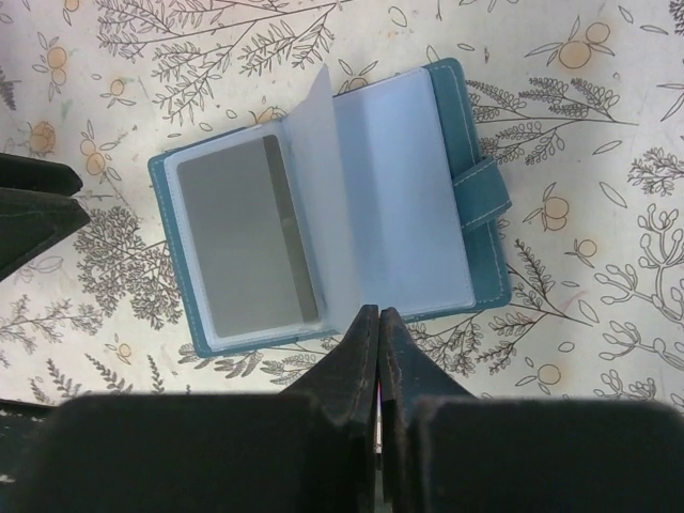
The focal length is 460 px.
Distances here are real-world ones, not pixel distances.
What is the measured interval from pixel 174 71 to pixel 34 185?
0.084 meters

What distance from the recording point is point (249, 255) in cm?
21.7

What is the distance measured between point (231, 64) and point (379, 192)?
0.339 ft

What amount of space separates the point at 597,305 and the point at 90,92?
0.270 m

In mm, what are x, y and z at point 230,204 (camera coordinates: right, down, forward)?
(-51, -24, 218)

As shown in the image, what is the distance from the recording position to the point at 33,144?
0.895ft

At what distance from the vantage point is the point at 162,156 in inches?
9.16

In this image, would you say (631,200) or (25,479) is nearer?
(25,479)

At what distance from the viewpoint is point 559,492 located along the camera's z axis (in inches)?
1.10

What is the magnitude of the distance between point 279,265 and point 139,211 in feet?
0.298

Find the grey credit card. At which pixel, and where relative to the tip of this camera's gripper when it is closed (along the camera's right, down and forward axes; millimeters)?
[239,241], offset (-59, -27, 69)

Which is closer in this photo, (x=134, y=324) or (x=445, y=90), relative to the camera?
(x=445, y=90)

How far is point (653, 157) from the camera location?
0.547 feet

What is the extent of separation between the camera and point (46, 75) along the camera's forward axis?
0.265m

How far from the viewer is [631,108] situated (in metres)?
0.168

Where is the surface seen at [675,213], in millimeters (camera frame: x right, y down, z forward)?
(128, -17, 165)

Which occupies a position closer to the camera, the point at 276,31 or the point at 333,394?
the point at 333,394

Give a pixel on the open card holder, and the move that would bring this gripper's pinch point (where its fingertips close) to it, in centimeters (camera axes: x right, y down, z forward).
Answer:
[402, 203], offset (1.2, -4.1, 3.3)

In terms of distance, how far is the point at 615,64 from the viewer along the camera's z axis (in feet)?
0.554
